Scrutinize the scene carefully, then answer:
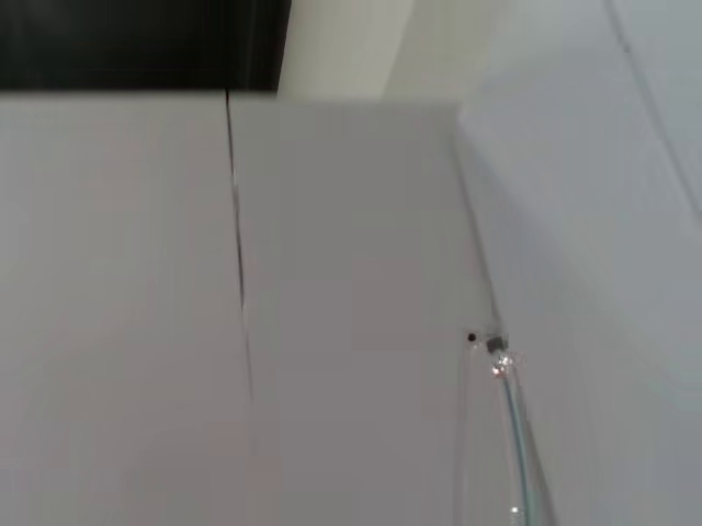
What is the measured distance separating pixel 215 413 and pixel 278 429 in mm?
58

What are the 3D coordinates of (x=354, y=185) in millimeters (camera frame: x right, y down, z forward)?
(-4, -88, 738)

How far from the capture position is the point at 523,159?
671mm

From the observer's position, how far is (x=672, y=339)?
1.617ft

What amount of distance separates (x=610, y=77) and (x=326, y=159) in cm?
31.5

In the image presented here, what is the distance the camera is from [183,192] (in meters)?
0.696

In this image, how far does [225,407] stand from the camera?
608mm

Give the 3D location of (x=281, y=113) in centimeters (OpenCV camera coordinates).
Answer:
(-8.8, -17.3, 76.1)

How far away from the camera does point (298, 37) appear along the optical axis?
158.5 centimetres

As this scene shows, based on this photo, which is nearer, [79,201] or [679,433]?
[679,433]

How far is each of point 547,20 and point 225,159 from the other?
0.355 metres

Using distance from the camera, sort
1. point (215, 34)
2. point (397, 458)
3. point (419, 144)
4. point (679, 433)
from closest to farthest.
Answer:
1. point (679, 433)
2. point (397, 458)
3. point (419, 144)
4. point (215, 34)

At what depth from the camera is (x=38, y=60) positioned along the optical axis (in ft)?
5.863

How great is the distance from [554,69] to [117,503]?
54.2 centimetres

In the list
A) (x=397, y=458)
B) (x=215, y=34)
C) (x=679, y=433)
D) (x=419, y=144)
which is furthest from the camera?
(x=215, y=34)

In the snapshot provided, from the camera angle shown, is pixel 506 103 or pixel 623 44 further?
pixel 506 103

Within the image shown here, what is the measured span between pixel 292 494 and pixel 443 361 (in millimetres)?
196

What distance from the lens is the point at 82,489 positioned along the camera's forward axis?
1.826 ft

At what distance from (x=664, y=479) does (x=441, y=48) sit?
1.885 ft

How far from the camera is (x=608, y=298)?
21.88 inches

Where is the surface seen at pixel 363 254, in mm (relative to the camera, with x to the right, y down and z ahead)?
(5, -11, 702)

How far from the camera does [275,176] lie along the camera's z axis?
0.724 meters

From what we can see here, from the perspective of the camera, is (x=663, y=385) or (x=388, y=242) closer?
(x=663, y=385)
